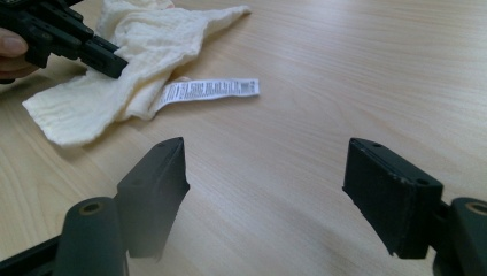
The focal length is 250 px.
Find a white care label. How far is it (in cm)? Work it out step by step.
Pixel: (208, 89)
Edges: (161, 96), (258, 82)
Size in the image = √((258 - 161)² + (96 - 82)²) = 98 px
Real size ≈ 9.0 cm
Distance = focal length × real size / size in the image = 250 × 9.0 / 98 = 23.0 cm
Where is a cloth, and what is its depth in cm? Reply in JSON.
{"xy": [157, 33], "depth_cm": 25.8}
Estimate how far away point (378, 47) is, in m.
0.228
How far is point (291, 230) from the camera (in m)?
0.136
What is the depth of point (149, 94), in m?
0.227
